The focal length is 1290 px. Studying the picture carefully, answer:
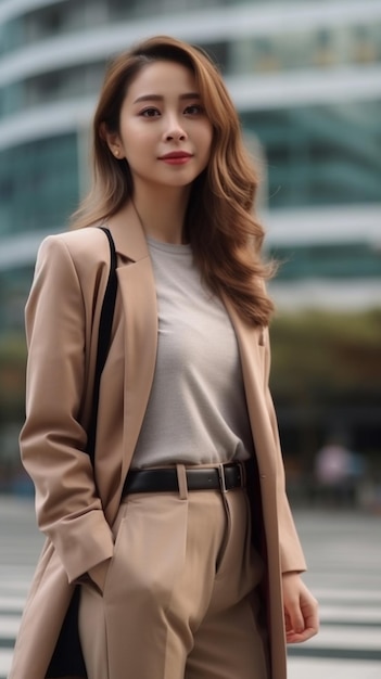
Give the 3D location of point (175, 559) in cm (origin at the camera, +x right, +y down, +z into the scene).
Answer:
(-3, 43, 250)

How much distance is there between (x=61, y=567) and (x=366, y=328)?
106 feet

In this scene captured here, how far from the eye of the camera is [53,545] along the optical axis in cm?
255

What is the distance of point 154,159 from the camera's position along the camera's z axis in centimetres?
276

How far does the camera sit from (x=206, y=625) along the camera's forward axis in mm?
2643

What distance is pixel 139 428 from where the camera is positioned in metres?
2.55

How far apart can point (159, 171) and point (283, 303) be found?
3500 centimetres

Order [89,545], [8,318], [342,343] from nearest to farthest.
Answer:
[89,545] < [342,343] < [8,318]

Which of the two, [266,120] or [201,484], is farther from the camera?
[266,120]

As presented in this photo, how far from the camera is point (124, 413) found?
2561 mm

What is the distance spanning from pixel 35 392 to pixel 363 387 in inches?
1477

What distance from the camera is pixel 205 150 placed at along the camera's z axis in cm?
280

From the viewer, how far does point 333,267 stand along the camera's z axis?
38.8 metres

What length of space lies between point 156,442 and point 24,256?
40.5 metres

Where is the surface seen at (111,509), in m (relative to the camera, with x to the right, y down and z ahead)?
(-0.16, 0.34, 2.55)

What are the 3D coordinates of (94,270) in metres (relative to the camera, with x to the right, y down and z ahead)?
(-0.19, -0.14, 2.62)

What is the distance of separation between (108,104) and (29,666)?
121 centimetres

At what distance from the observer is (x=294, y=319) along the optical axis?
3516 centimetres

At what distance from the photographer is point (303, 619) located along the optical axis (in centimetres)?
286

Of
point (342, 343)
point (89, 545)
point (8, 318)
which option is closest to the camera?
point (89, 545)

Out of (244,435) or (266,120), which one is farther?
(266,120)

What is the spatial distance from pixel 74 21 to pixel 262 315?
43.0m

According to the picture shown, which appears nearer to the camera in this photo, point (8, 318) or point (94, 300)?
point (94, 300)
